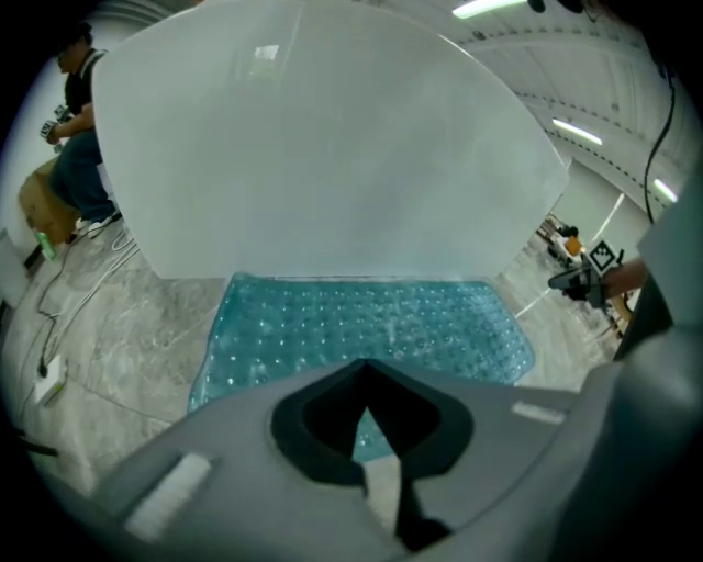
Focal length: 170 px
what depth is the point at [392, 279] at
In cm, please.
51.1 cm
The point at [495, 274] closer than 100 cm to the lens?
yes
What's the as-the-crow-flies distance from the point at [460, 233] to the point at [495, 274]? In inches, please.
19.5 in
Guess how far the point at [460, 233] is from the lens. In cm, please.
44.1 cm
